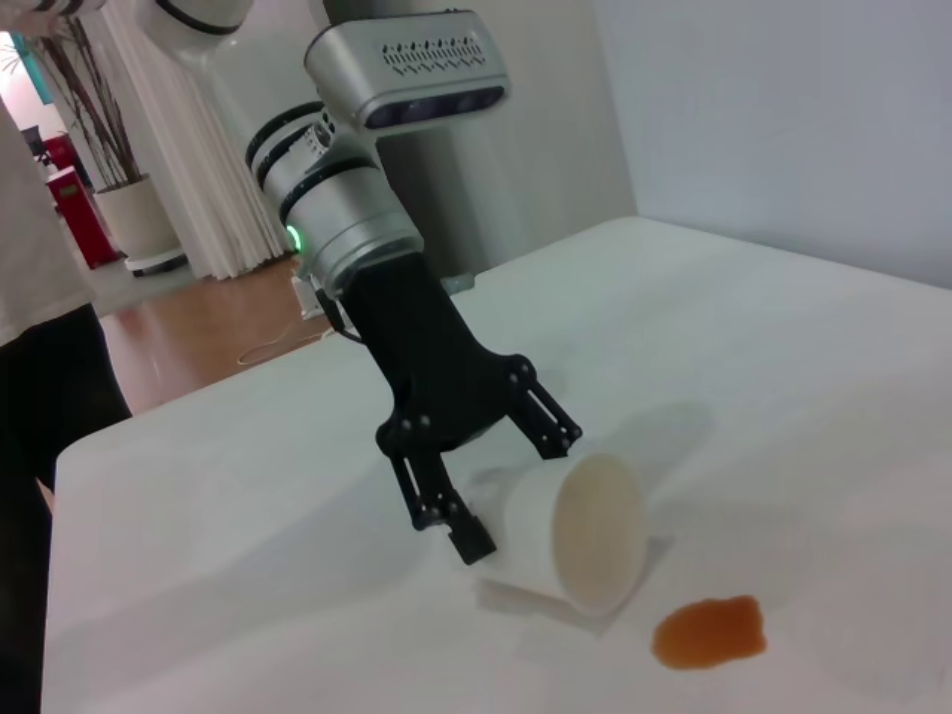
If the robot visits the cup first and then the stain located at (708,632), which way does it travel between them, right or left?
right
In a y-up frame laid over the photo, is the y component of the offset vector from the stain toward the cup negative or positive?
positive
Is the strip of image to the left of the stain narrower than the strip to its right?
no
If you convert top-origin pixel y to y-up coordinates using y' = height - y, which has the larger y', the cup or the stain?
the cup
